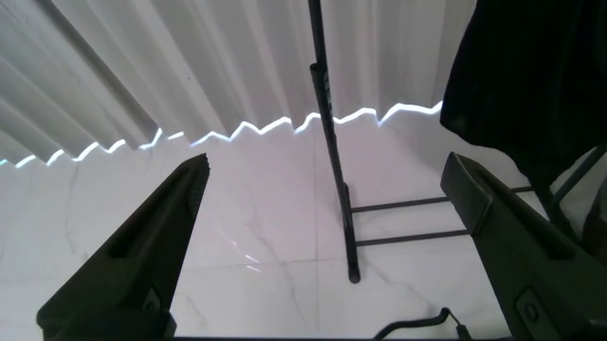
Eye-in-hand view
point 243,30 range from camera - 45 in
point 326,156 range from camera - 54 in
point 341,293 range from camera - 42 in
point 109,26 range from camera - 42 in
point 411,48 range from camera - 48 in
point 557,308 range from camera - 5 in
